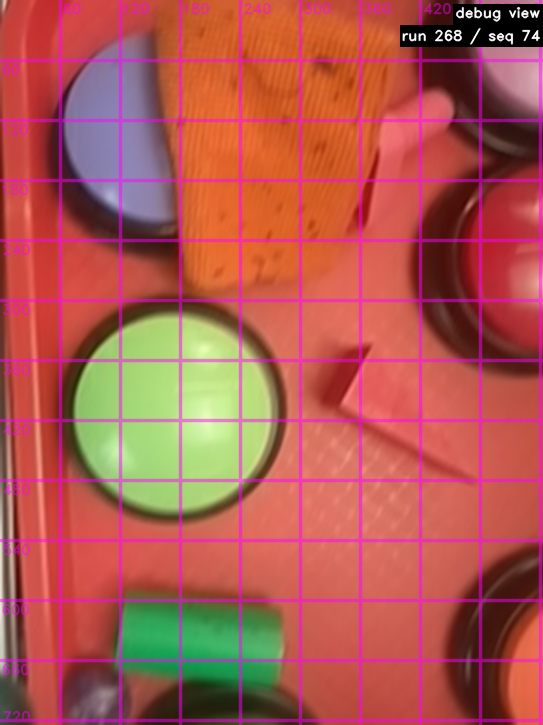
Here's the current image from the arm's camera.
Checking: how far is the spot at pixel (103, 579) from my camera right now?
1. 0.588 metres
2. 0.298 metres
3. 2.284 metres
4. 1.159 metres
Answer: 2
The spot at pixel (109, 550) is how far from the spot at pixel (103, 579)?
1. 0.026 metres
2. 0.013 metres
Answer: 2
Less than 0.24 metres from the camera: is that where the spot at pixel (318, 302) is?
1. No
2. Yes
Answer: 1
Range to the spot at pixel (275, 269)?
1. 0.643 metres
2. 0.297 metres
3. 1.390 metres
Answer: 2
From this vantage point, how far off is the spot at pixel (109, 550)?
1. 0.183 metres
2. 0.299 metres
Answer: 2
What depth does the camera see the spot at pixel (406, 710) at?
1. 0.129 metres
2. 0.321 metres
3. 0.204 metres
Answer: 2
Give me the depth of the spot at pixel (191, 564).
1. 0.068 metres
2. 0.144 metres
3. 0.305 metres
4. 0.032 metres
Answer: 3
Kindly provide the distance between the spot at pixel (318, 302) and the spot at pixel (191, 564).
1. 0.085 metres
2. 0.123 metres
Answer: 2
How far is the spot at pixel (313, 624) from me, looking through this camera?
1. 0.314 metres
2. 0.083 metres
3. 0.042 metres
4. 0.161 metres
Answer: 1
